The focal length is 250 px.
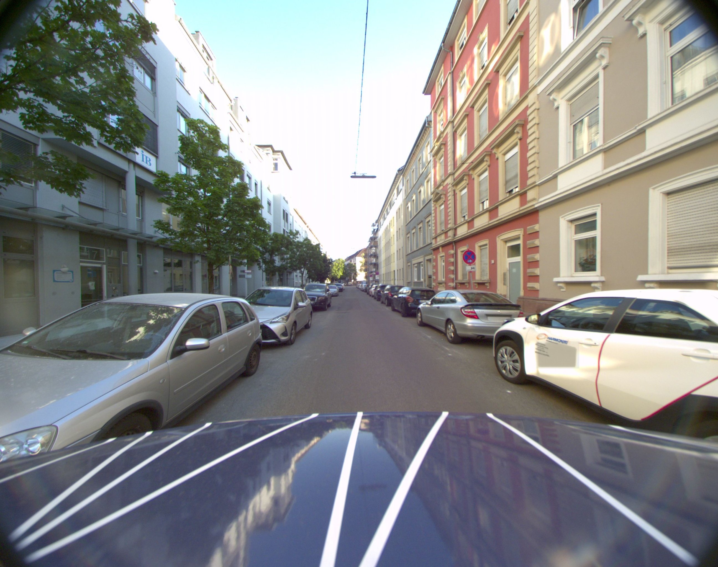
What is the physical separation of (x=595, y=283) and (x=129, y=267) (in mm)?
16435

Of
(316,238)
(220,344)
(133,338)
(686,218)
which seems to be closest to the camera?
(133,338)

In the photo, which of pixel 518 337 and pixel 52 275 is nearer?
pixel 518 337

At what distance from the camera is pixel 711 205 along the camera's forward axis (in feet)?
16.0

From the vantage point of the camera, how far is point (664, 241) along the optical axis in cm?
555

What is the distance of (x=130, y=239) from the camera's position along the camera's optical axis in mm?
10031

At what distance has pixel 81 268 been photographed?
9.36 metres

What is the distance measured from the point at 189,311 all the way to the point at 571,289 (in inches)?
390

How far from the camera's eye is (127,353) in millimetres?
2471

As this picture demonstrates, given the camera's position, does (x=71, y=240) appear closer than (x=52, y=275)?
No

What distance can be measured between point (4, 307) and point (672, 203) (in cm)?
1731

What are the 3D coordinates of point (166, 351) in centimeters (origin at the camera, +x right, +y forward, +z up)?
(-196, 255, -66)

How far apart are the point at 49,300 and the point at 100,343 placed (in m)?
9.50

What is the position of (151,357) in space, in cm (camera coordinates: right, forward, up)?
(-211, 256, -72)

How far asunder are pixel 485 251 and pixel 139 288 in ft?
56.6

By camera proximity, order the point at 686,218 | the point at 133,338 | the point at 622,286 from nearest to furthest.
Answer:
the point at 133,338
the point at 686,218
the point at 622,286

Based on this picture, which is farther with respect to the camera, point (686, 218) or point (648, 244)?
point (648, 244)

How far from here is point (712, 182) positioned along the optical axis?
15.6 ft

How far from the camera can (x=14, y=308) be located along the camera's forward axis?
7496 mm

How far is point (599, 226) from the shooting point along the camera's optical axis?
6916 mm

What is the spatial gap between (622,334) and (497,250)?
1017 cm

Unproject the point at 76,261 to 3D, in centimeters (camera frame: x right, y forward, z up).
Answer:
(-1021, 906, 91)

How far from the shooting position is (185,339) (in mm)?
2870
